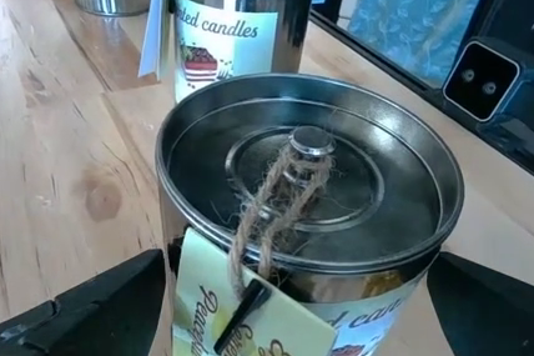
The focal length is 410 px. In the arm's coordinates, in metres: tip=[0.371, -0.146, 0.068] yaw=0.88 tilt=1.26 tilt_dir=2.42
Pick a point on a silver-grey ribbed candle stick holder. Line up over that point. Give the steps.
Silver-grey ribbed candle stick holder: at (305, 204)
Where the gripper would land: (299, 277)
Error right in the image ≈ -0.002 m
Error up in the image ≈ 0.001 m
Image right, in the arm's axes = (cos(yaw), sin(yaw)) = (cos(0.88), sin(0.88)) = (0.637, 0.771)
Image up, in the arm's axes = (-sin(yaw), cos(yaw)) = (-0.771, 0.637)
Move = error right × image right + error up × image up = -0.002 × (0.637, 0.771) + 0.001 × (-0.771, 0.637) = (-0.002, -0.001) m
New position = tip + move = (0.371, -0.146) + (-0.002, -0.001) = (0.369, -0.147) m
Length of the move = √((-0.002)² + (-0.001)²) = 0.002 m
Lined up already (within 0.02 m)? 0.002 < 0.02, so yes
